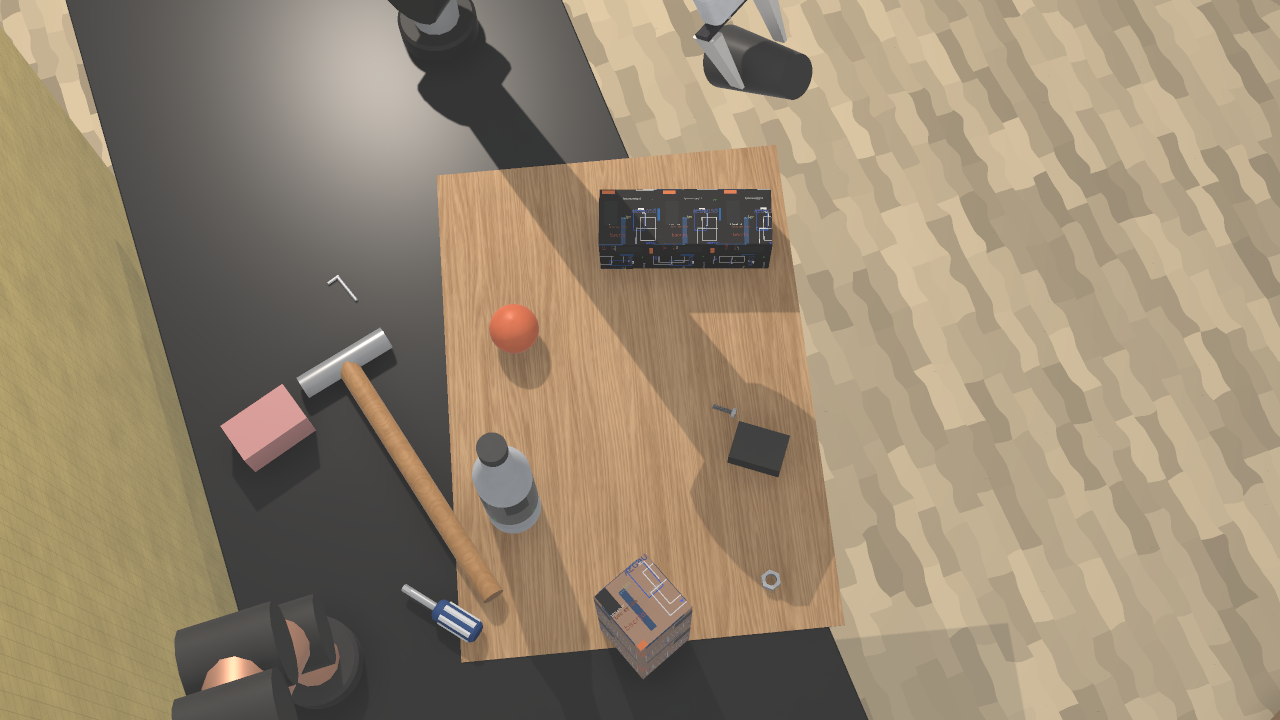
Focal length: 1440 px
the block located at column 268, row 428 z-depth ... 1.59 m
estimated depth of the hammer located at column 401, row 452 ... 1.60 m
nearer the camera, point column 1017, row 561 or point column 315, row 681 ... Point column 315, row 681
farthest of the ball located at column 514, row 328 and point column 833, row 152 ... Point column 833, row 152
camera-to-point column 753, row 224 distance ... 1.64 m
